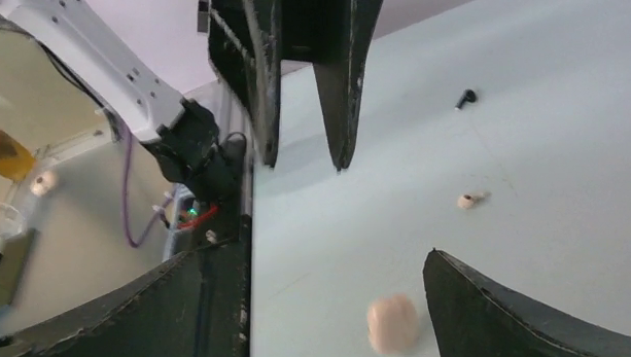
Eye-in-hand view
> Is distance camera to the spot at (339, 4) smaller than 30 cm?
yes
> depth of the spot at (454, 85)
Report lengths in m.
around 0.607 m
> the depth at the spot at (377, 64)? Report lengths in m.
around 0.707 m
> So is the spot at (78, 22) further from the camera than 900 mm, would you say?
no
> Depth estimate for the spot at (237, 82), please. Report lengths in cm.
around 19.8 cm
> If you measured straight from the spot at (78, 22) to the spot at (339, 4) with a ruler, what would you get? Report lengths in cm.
around 38.2 cm
